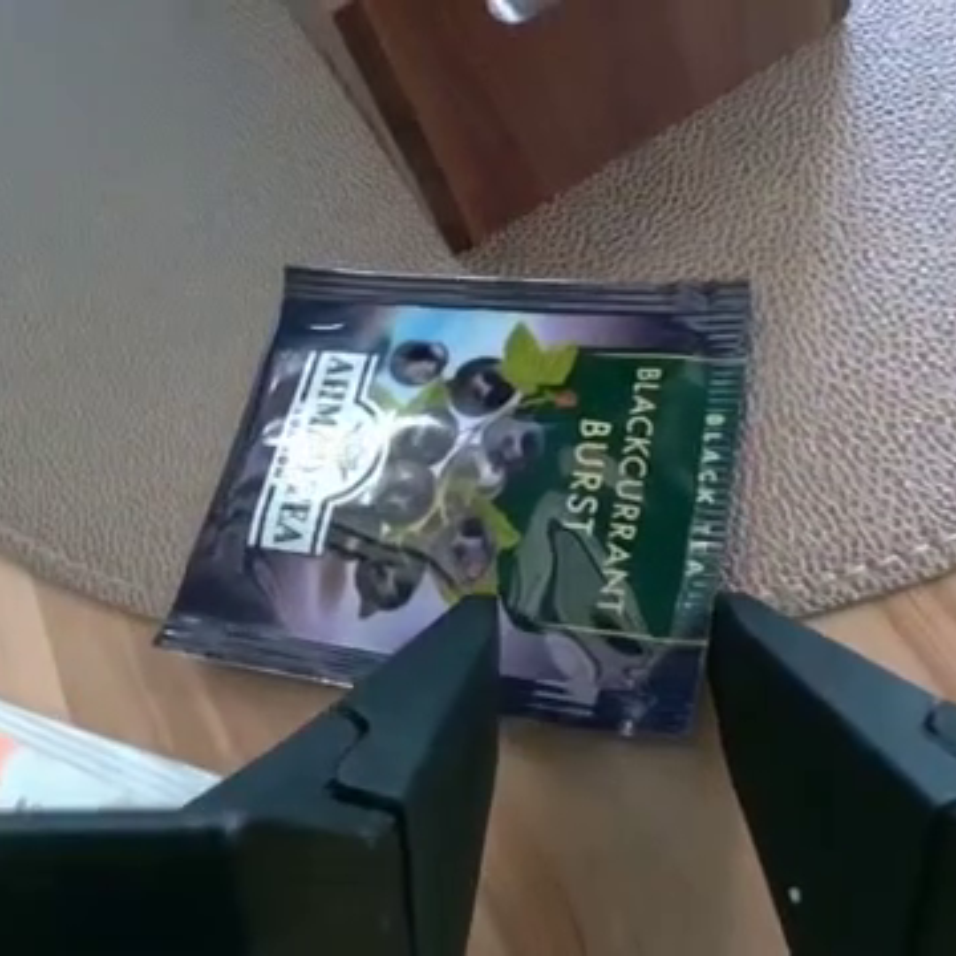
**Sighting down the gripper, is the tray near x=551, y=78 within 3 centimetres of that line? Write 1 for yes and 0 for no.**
0

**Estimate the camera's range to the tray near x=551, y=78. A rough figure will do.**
~12 centimetres

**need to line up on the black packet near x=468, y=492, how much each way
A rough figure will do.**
2 centimetres to the left, 1 centimetre up

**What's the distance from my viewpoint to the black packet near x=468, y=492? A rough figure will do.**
~12 centimetres

